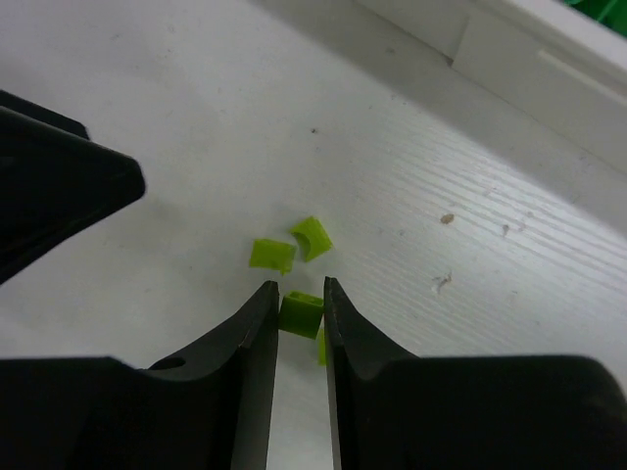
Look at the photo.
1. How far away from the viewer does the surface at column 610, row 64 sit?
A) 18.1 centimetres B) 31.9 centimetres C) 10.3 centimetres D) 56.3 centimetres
C)
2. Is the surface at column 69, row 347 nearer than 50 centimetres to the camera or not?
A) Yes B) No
A)
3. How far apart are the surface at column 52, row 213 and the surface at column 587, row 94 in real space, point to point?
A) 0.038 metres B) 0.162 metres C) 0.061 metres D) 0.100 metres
B)
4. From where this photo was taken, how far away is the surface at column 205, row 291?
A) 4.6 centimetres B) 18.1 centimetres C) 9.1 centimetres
B)
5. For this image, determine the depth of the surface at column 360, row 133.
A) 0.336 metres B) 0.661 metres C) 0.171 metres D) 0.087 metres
C)
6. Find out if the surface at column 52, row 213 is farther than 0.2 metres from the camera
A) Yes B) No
B)
